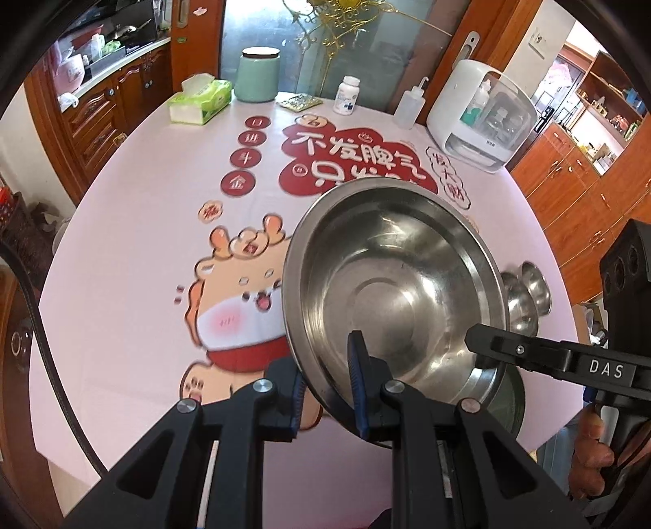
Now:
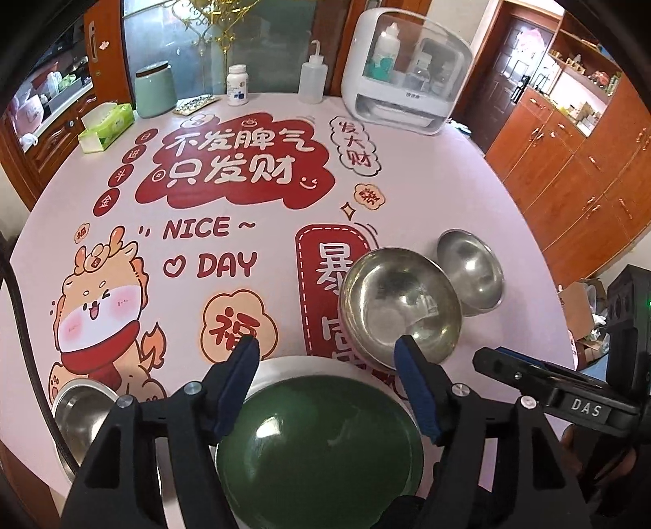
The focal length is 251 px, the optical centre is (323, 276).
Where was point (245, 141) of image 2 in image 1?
[371, 156]
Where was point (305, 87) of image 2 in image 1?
[402, 112]
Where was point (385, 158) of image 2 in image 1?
[470, 194]
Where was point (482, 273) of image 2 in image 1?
[539, 291]
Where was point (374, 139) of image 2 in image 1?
[459, 174]
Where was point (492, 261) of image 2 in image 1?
[545, 286]
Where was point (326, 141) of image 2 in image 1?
[430, 171]
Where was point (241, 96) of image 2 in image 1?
[350, 107]
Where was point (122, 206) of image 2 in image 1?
[266, 192]
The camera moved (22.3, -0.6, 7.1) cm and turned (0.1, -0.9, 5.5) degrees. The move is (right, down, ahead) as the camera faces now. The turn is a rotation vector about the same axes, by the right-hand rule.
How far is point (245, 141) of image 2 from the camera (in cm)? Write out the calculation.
Same point in image 1: (371, 156)
Lens distortion: too large to triangulate
Depth by eye ≈ 39.2 cm
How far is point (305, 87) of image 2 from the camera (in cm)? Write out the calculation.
Same point in image 1: (402, 112)
Lens distortion: too large to triangulate
Depth by eye ≈ 47.2 cm
